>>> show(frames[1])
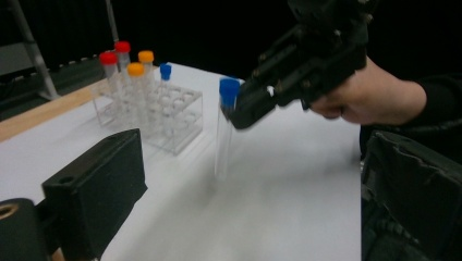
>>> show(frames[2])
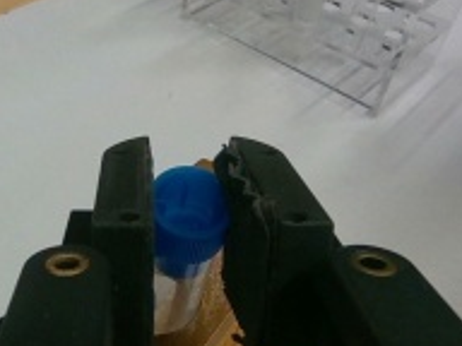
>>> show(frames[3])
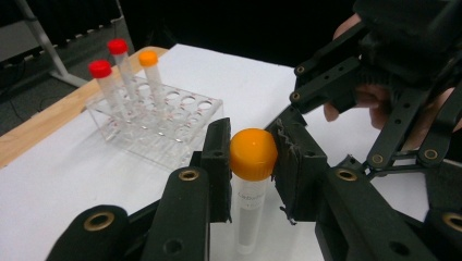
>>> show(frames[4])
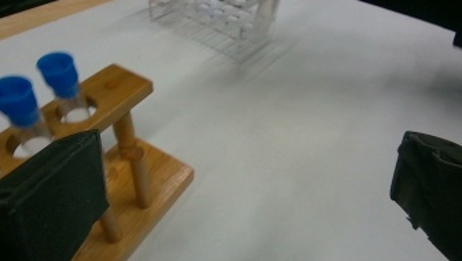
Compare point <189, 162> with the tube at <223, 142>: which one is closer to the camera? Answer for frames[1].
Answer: The tube at <223, 142>
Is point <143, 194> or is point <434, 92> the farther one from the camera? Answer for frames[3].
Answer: Point <143, 194>
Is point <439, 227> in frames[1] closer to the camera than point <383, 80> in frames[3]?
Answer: Yes
